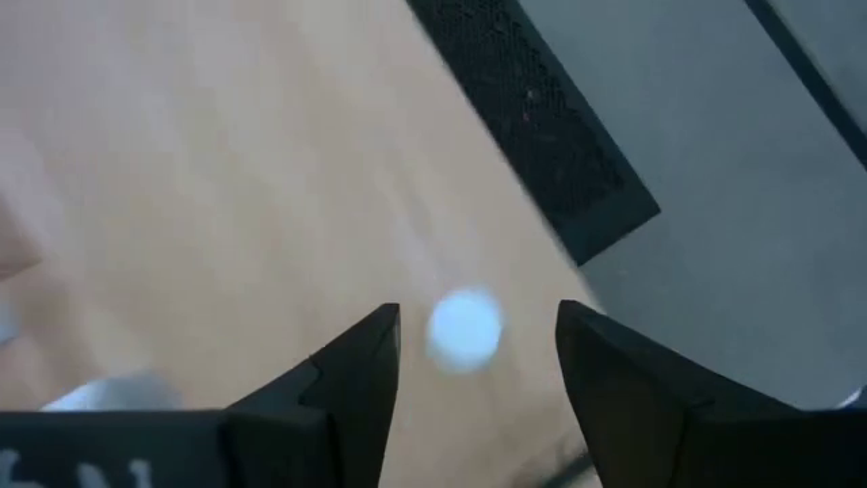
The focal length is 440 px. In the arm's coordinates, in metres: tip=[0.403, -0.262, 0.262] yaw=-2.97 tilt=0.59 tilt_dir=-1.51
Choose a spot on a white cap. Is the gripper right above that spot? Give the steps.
White cap: at (465, 327)
Where the gripper would land: (455, 329)
Gap right in the picture ≈ 0.004 m
Gap up in the picture ≈ 0.001 m
Picture right, in the arm's axes = (cos(yaw), sin(yaw)) = (cos(-2.97), sin(-2.97)) = (-0.985, -0.171)
Picture up, in the arm's axes = (-sin(yaw), cos(yaw)) = (0.171, -0.985)
Move = gap right * picture right + gap up * picture up = 0.004 * (-0.985, -0.171) + 0.001 * (0.171, -0.985) = (-0.004, -0.002) m
Goal = tip + move = (0.403, -0.262) + (-0.004, -0.002) = (0.399, -0.264) m
Distance to move = sqrt((-0.004)^2 + (-0.002)^2) = 0.004 m
Lined up (within 0.02 m)? 0.004 < 0.02, so yes
